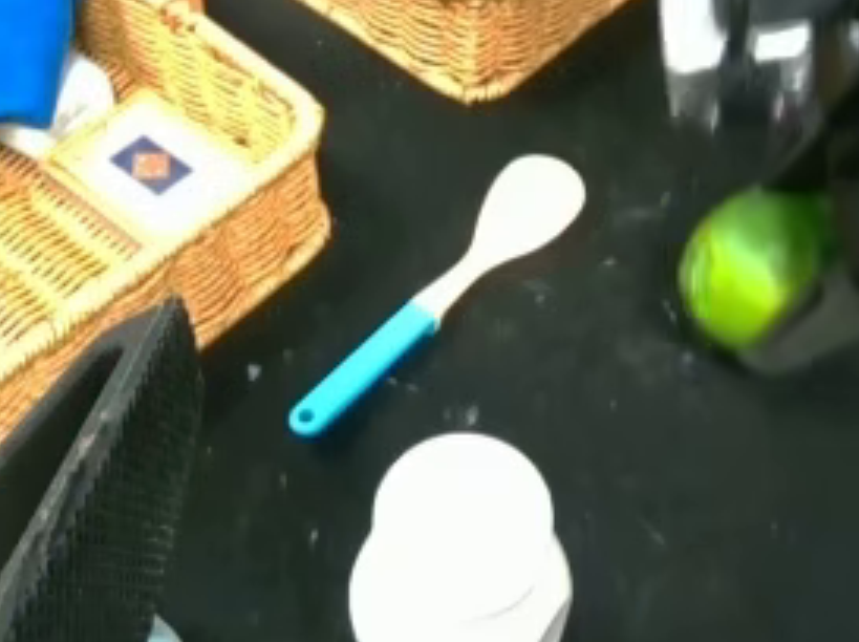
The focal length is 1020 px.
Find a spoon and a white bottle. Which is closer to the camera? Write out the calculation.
Spoon: at (533, 199), depth ≈ 46.7 cm
White bottle: at (464, 580), depth ≈ 22.2 cm
Compare the depths: 22.2 < 46.7
Answer: white bottle
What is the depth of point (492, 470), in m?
0.229
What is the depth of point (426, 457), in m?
0.230
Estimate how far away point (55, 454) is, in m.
0.097
